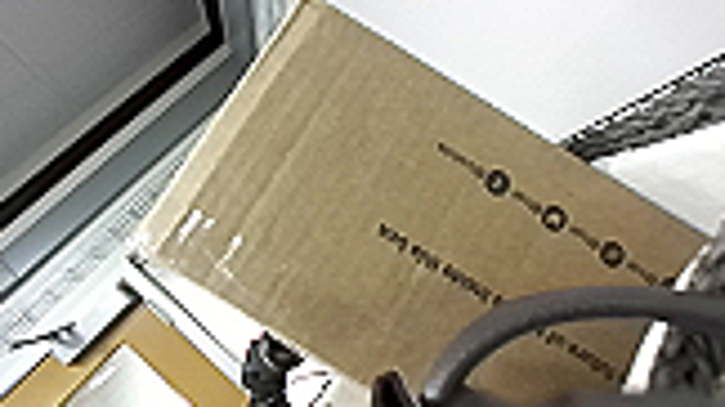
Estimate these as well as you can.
(1) From this vantage point, how far off is the box near (378, 216)? Answer in a sentence.
Solution: I'd say 14.6 cm.
(2) nearer the camera? the surface at (606, 46) or the surface at (476, 270)
Answer in a sentence.
Solution: That would be the surface at (476, 270).
(3) How far from the camera would you say the surface at (378, 279) is? Tell me briefly.
Solution: 14.5 cm or so.
